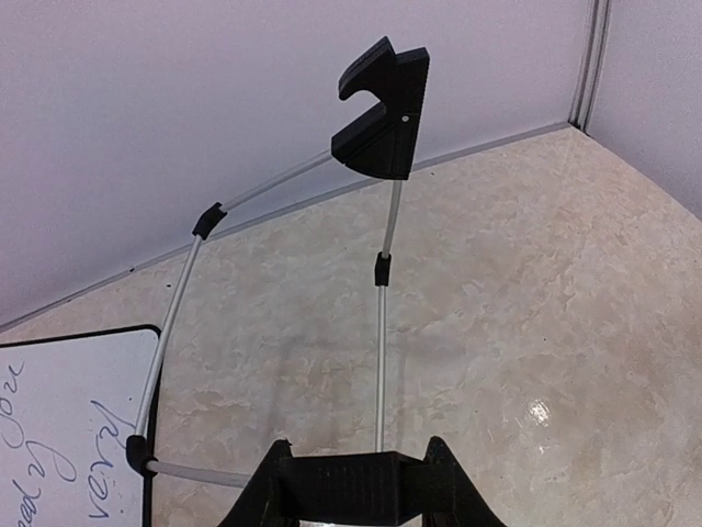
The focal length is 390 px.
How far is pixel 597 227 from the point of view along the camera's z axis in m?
0.41

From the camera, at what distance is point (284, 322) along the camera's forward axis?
35.8 centimetres

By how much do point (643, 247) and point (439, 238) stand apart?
0.858 ft

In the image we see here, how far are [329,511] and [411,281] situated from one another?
31.8 centimetres

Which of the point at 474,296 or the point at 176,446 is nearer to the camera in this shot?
the point at 176,446

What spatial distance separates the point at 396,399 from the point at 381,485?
0.24m

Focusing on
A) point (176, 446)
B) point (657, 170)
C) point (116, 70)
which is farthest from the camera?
point (657, 170)

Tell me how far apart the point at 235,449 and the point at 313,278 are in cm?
18.5

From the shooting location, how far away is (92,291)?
1.346 feet

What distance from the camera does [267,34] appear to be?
1.143 feet

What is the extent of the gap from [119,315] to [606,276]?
538 millimetres

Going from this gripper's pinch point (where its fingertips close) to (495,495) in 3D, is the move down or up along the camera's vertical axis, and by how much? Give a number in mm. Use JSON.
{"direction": "down", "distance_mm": 117}

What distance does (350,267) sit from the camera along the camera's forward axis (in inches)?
15.67

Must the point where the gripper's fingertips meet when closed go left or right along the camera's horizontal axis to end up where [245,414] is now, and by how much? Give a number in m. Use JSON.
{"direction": "left", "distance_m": 0.090}

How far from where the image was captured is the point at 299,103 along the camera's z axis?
0.42m

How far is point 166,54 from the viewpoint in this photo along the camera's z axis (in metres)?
0.32

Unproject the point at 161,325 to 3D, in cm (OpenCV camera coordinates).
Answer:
(-19.7, 6.4, 36.6)

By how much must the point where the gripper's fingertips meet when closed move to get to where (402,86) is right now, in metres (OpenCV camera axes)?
(0.019, -0.123, 0.052)

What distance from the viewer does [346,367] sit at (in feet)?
1.05

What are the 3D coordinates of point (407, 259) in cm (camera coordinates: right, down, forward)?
(5.7, -0.4, 39.9)

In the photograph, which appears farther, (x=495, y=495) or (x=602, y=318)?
(x=602, y=318)

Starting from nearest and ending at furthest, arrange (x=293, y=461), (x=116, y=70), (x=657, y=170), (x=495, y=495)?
(x=293, y=461) < (x=495, y=495) < (x=116, y=70) < (x=657, y=170)

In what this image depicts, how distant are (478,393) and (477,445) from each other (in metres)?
0.04

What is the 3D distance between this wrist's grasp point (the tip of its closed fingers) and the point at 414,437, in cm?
20.1

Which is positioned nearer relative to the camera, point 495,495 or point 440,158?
point 495,495

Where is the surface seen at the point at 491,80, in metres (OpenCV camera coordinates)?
(0.205, -0.268, 0.500)

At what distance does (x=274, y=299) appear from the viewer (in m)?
0.38
